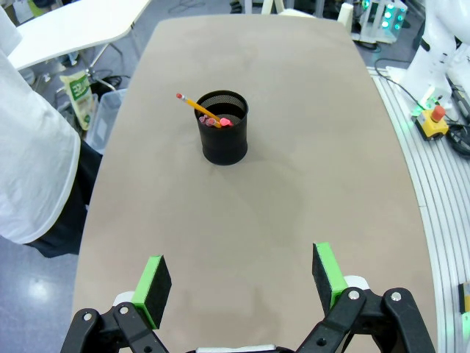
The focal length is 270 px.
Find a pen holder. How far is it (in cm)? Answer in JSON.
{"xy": [224, 143], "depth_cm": 40.9}
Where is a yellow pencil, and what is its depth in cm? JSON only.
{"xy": [203, 109], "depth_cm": 36.8}
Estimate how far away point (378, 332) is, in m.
0.09
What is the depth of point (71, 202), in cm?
62.7
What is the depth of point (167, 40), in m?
0.67
